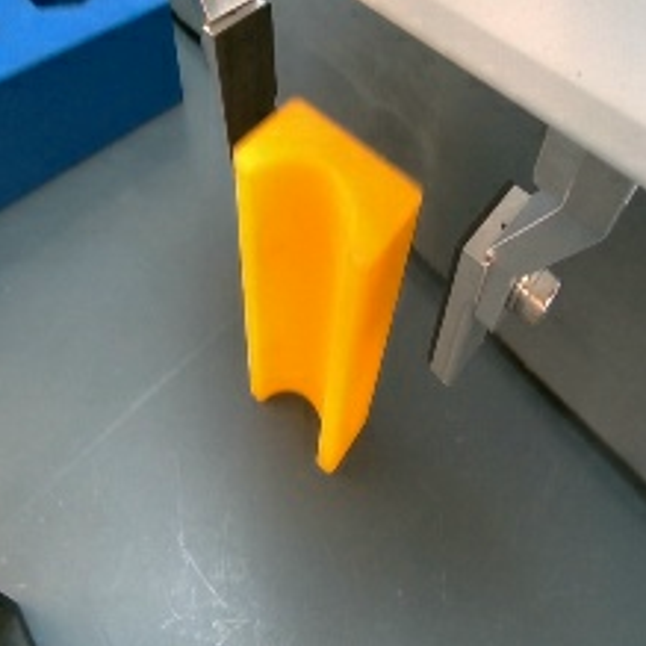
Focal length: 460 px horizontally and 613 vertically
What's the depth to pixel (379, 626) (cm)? Approx. 17.0 centimeters
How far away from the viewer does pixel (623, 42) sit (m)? Approx. 0.062 meters
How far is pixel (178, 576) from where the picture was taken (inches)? Approx. 6.8 inches
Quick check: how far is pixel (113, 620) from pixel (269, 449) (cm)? Approx. 7.4 centimeters
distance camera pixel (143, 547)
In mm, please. Approx. 175 millimeters
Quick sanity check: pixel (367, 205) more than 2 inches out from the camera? Yes
